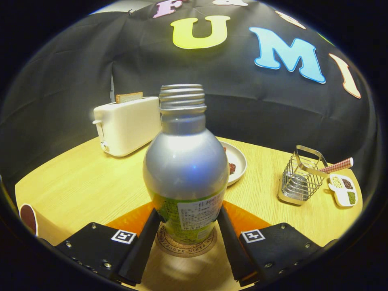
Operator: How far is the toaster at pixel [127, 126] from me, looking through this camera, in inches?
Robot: 12.9 in
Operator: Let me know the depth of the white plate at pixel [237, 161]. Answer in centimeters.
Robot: 29.4 cm
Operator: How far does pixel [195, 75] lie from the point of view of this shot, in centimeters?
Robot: 50.8 cm
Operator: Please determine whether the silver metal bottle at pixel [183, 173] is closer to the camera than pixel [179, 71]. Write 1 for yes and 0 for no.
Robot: 1
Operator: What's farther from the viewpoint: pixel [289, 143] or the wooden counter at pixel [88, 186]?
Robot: Pixel [289, 143]
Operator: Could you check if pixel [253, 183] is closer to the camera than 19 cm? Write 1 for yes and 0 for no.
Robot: 0
